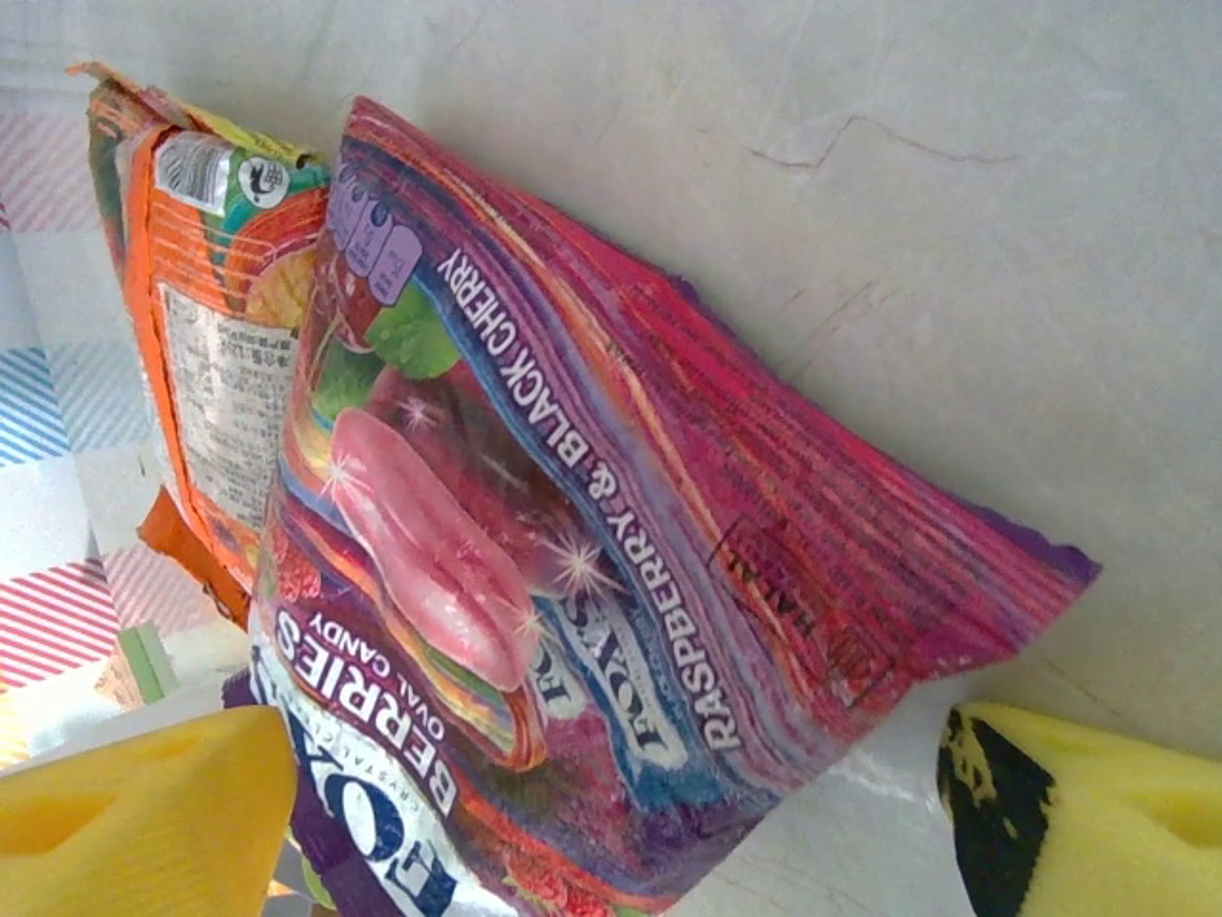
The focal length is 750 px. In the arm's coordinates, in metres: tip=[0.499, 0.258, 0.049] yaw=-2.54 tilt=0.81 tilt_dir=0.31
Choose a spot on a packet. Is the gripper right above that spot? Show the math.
Packet: pixel (592, 591)
Spot straight below the gripper: (646, 723)
Error right in the picture ≈ -0.008 m
Error up in the picture ≈ 0.016 m
Picture right, in the arm's axes = (cos(yaw), sin(yaw)) = (cos(-2.54), sin(-2.54)) = (-0.824, -0.566)
Picture up, in the arm's axes = (-sin(yaw), cos(yaw)) = (0.566, -0.824)
Move = error right × picture right + error up × picture up = -0.008 × (-0.824, -0.566) + 0.016 × (0.566, -0.824) = (0.016, -0.009) m
New position = tip + move = (0.499, 0.258) + (0.016, -0.009) = (0.515, 0.249) m
Distance to move = √(0.016² + (-0.009)²) = 0.018 m
Lined up (within 0.02 m)? 0.018 < 0.02, so yes
